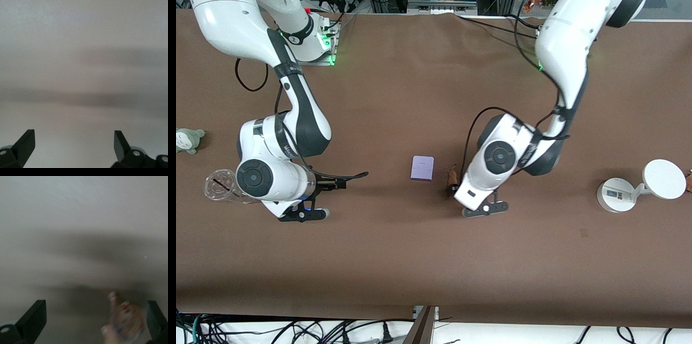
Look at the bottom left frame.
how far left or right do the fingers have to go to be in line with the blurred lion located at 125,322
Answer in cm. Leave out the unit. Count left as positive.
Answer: -2.9
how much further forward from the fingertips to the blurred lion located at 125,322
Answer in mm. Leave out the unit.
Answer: 12
